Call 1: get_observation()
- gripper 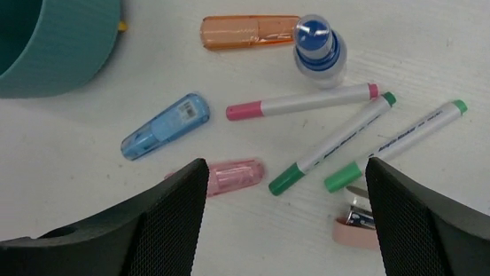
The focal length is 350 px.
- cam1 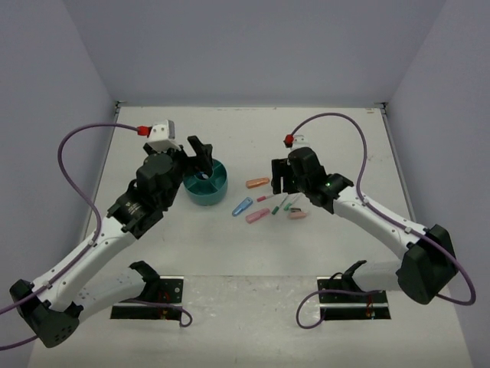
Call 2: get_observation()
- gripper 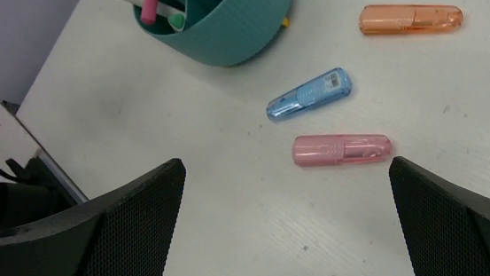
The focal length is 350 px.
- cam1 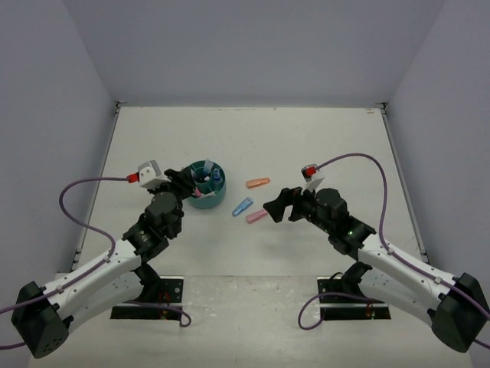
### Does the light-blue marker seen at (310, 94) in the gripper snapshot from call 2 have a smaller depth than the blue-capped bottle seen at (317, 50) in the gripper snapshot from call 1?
No.

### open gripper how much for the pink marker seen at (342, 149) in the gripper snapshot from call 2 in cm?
2.4

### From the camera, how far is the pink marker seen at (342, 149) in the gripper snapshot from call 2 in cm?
28.8

